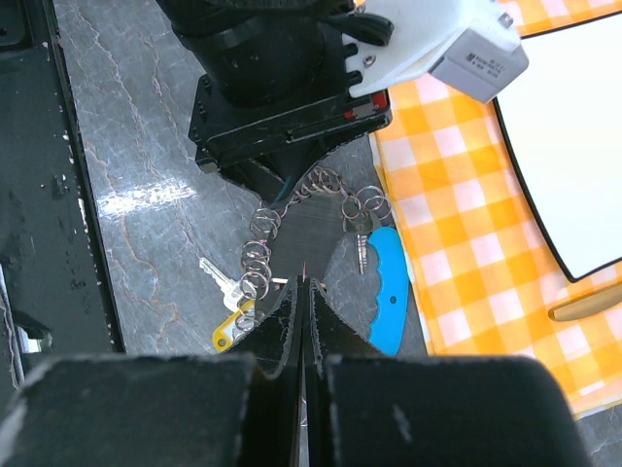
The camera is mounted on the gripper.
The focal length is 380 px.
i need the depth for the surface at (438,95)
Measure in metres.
0.331 m
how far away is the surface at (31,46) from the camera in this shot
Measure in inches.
11.4 in
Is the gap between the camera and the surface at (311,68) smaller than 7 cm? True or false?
false
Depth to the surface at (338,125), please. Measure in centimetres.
17.4 cm
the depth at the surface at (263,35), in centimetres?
14.5 cm
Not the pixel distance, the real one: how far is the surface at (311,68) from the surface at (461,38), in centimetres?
6.1 cm
